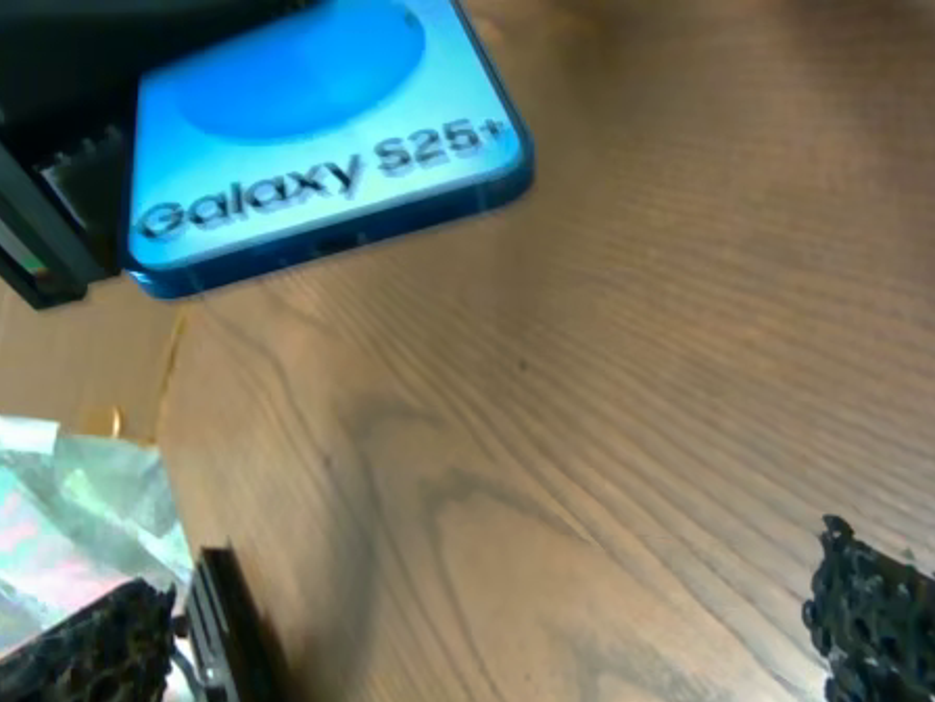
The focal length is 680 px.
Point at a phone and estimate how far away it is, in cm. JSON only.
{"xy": [330, 136], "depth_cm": 12.2}
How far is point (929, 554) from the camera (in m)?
0.15
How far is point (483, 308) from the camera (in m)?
0.30
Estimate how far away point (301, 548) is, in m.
0.41
